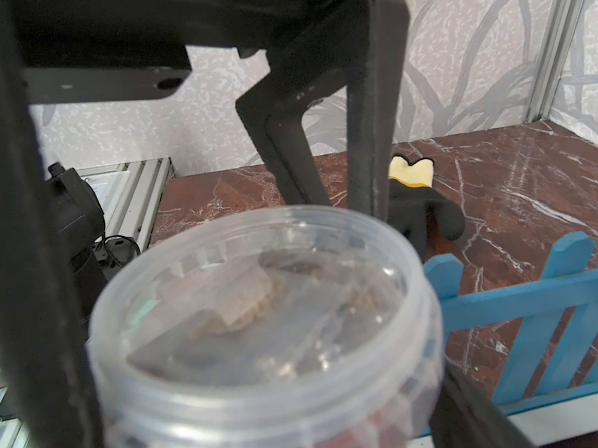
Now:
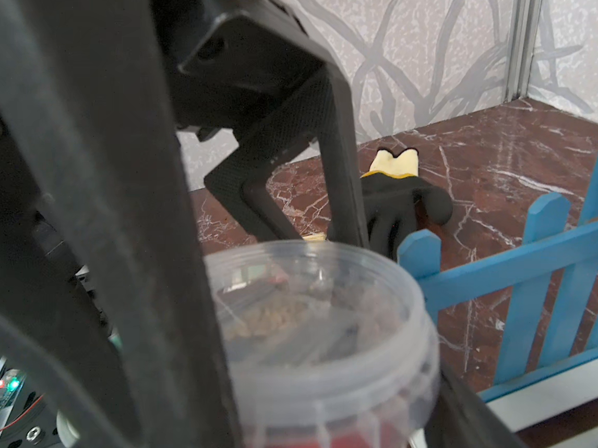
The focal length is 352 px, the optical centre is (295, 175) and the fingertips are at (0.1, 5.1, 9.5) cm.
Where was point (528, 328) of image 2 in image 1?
[532, 357]
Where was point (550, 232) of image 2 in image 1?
[571, 271]
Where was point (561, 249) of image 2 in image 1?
[578, 287]
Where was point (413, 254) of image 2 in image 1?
[435, 276]
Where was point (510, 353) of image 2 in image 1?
[511, 378]
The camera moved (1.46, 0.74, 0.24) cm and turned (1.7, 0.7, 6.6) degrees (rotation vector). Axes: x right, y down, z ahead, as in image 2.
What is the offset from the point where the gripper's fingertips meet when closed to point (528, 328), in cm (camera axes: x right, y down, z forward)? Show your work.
Same point in image 1: (532, 357)
Lens distortion: small
With the camera's turn undone = (532, 357) rotated by (-1.7, -0.7, -6.6) degrees = (549, 340)
Disparity in x = 549 - 528 = 21 px
Pixels from centre = 549 - 295 = 254 px
Depth = (focal length * move right - pixels from centre * move ahead) / disparity = (352 * 1.46 - 254 * 0.24) / 21 = (513.92 - 60.96) / 21 = 452.96 / 21 = 21.6 cm
Right of the camera: about 14.3 cm
Down from the camera: about 8.7 cm
From the fingertips = (right, down, depth) - fingertips = (14.3, 8.7, 21.6) - (0.1, 5.1, 9.5) = (14.2, 3.6, 12.1) cm
Would closing now pinch that exact spot? no
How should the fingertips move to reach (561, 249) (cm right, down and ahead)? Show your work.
Same point in image 1: (578, 287)
Lens distortion: small
With the camera's turn undone = (578, 287) rotated by (-1.7, -0.7, -6.6) degrees = (585, 264)
Disparity in x = 585 - 561 = 24 px
Pixels from centre = 585 - 295 = 290 px
Depth = (focal length * move right - pixels from centre * move ahead) / disparity = (352 * 1.46 - 290 * 0.24) / 24 = (513.92 - 69.6) / 24 = 444.32 / 24 = 18.5 cm
Right of the camera: about 14.0 cm
Down from the camera: about 3.6 cm
From the fingertips = (right, down, depth) - fingertips = (14.0, 3.6, 18.5) - (0.1, 5.1, 9.5) = (13.9, -1.5, 9.0) cm
Would closing now pinch that exact spot? no
